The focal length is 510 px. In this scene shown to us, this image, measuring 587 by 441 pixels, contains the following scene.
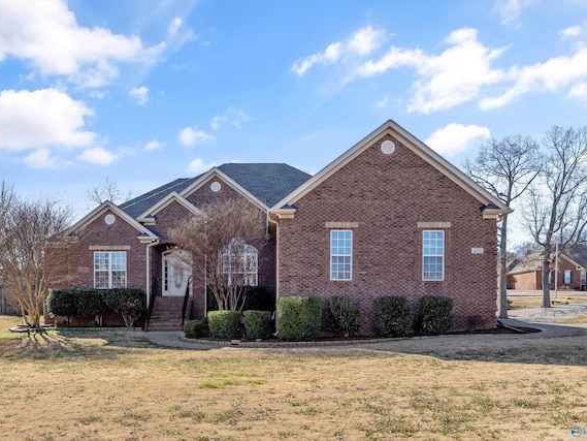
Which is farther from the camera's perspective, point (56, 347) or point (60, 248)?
point (60, 248)

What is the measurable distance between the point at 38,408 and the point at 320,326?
9.65 m

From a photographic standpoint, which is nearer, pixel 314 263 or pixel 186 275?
pixel 314 263

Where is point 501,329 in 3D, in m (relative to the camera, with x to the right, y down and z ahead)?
(7.03, 3.69, 17.26)

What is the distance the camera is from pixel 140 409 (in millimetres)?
7150

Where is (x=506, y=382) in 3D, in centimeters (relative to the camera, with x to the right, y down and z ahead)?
(362, 276, 872)

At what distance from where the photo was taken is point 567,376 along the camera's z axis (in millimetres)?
9241

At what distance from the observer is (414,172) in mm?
17170

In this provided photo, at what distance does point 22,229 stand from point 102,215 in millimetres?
3202

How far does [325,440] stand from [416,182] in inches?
496

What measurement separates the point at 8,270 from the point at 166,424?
52.8 feet

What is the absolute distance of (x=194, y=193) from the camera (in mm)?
24729

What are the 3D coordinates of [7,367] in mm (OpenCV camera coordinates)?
(-6696, 3433, 11733)

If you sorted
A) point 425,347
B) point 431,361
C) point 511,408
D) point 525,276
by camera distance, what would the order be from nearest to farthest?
point 511,408
point 431,361
point 425,347
point 525,276

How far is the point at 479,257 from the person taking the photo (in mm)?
16965

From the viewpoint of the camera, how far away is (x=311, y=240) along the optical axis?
55.0 feet

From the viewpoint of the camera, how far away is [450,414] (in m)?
6.68

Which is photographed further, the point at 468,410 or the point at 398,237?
the point at 398,237

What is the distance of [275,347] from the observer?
1465 centimetres

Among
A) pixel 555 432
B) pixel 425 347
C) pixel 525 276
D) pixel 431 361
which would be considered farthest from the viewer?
pixel 525 276

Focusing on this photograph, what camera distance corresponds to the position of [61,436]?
19.5 ft

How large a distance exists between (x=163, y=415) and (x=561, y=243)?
1258 inches

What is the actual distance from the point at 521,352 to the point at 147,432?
944 cm
